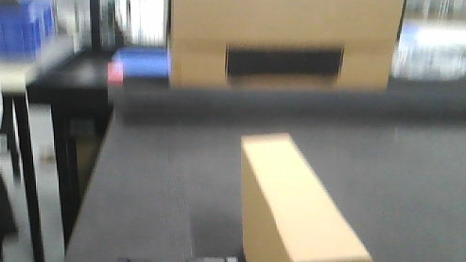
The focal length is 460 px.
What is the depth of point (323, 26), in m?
0.984
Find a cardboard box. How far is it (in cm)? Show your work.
Position in the image: (224, 14)
Opposite edges: (171, 29), (397, 32)
Span in the image = sqrt((397 - 171)^2 + (32 - 29)^2) = 226 px
Physical span: about 47.6 cm
Depth = focal length * physical span / span in the image = 460 * 47.6 / 226 = 96.9 cm
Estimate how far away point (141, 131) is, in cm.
97.3
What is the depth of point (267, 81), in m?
1.036
